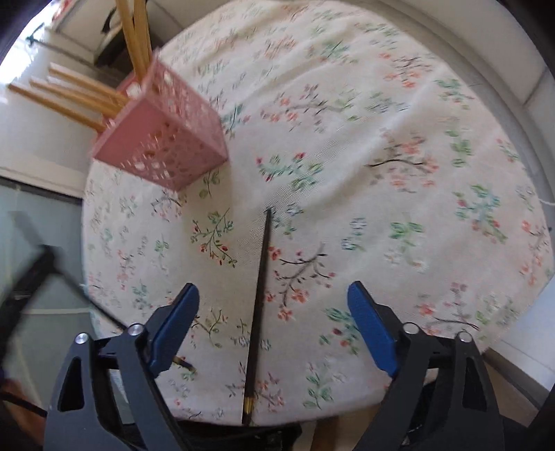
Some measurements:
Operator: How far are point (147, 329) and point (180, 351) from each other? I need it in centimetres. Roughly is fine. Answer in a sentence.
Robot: Measured in 3D, the distance from point (147, 329) to point (180, 351) is 14 cm.
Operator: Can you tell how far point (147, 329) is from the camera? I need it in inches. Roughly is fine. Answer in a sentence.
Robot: From where the picture was taken, point (147, 329) is about 3 in away.
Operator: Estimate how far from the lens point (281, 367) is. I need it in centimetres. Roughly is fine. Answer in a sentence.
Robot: The camera is separated from point (281, 367) by 14 cm.
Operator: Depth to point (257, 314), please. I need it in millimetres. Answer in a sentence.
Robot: Point (257, 314) appears at a camera distance of 153 mm.
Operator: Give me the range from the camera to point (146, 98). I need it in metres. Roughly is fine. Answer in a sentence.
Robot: The distance between the lens and point (146, 98) is 0.09 m.
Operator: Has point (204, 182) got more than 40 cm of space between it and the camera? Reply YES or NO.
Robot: NO
